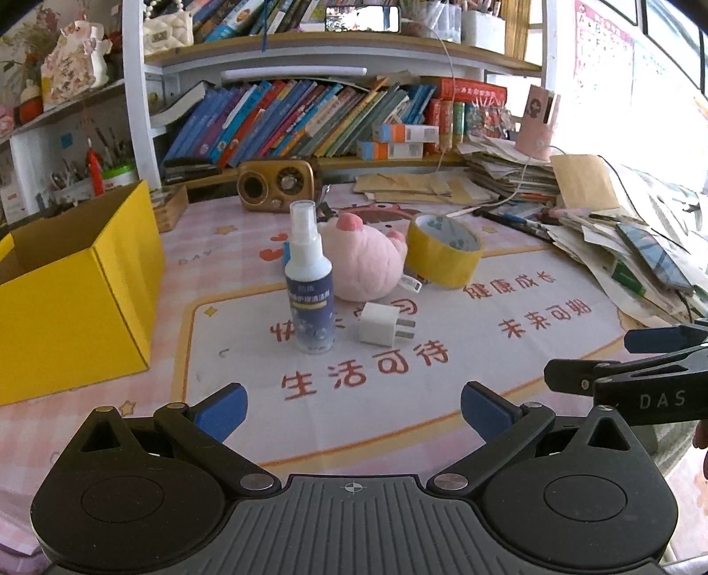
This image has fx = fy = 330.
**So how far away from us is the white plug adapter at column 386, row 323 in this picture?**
10.1 inches

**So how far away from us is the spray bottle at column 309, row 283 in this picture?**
8.7 inches

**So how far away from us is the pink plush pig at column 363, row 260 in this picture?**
10.5 inches

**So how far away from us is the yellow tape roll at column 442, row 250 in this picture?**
12.2 inches

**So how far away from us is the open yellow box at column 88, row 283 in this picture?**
6.8 inches

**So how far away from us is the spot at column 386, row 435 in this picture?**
7.9 inches

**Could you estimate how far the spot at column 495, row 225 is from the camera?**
19.0 inches

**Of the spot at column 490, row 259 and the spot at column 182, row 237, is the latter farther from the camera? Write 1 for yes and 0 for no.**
1

